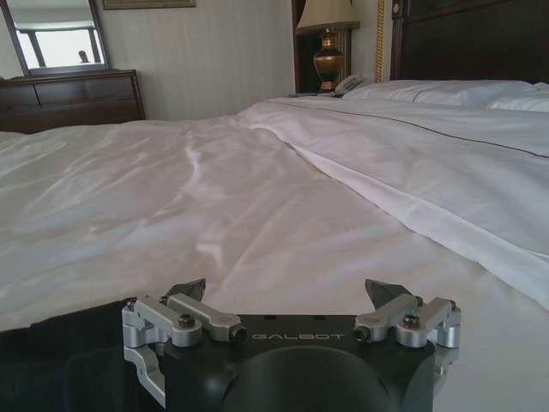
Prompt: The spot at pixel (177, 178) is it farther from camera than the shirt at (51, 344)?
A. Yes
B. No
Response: A.

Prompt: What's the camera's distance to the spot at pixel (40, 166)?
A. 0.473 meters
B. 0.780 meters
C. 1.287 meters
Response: B.

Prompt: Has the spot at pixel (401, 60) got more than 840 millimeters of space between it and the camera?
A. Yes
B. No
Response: A.

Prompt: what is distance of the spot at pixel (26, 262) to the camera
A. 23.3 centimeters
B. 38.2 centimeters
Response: B.

